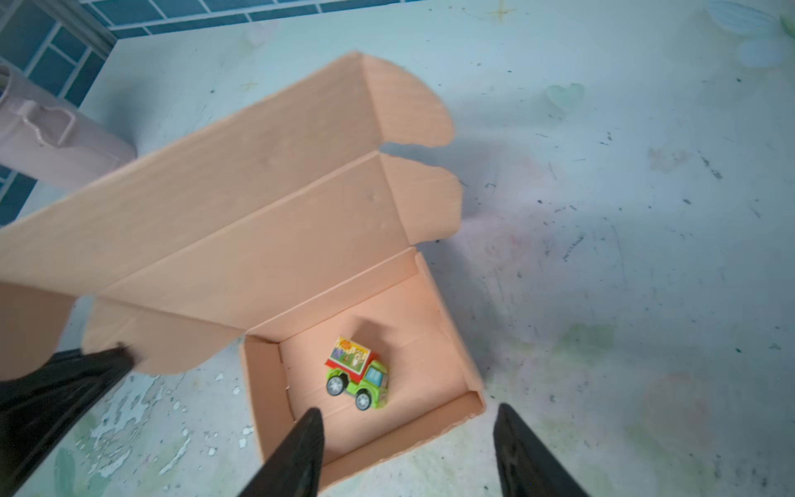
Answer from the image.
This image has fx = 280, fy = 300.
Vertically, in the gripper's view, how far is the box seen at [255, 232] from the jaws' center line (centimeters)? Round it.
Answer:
Target offset 4 centimetres up.
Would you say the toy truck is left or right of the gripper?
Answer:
My answer: left.
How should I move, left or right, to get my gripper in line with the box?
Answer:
Easy: left.
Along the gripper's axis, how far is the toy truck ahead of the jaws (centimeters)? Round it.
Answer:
Around 9 centimetres to go.
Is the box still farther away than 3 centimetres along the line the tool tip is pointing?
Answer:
yes
